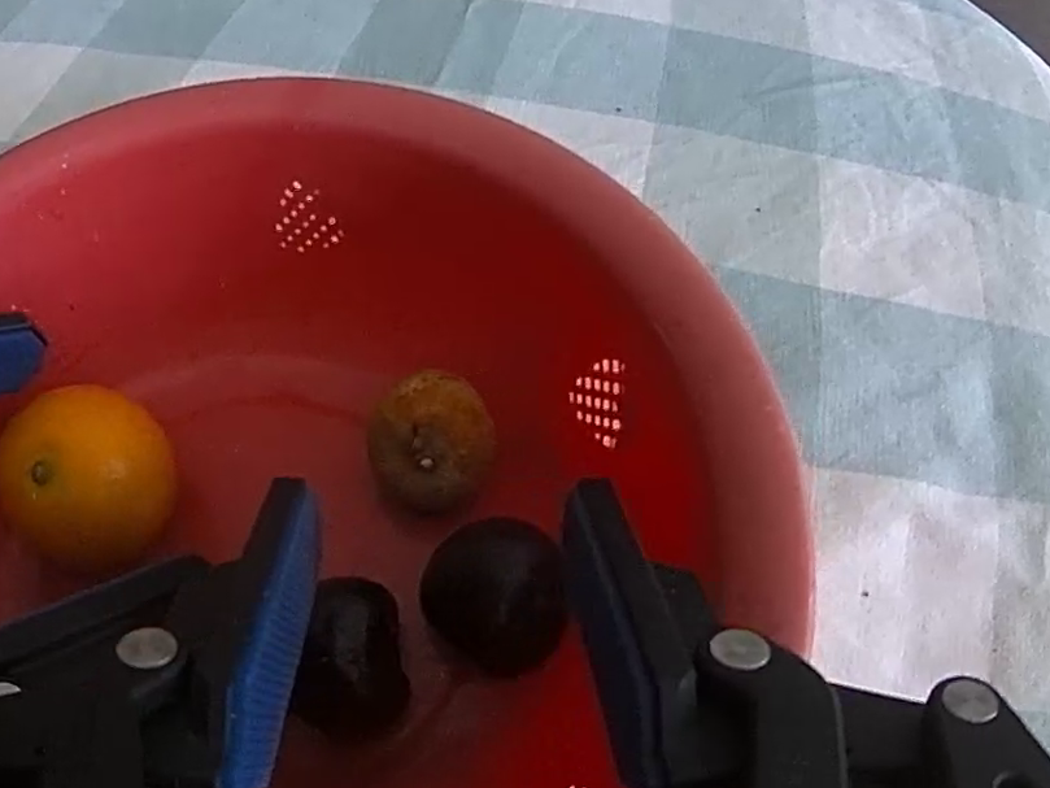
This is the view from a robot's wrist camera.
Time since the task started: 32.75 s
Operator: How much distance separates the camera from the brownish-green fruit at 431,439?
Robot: 15.5 centimeters
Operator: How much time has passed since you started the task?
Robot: 32.75 seconds have passed since the task started.
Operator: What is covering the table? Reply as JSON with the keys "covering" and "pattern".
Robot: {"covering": "tablecloth", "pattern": "checked"}
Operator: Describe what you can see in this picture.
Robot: Your gripper's black and blue fingers reach into a red bowl holding an orange fruit, a brownish fruit and two very dark items, on a table with a checked cloth.
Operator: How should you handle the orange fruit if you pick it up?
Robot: Grip it gently around its sides so that you don't bruise or squash it.
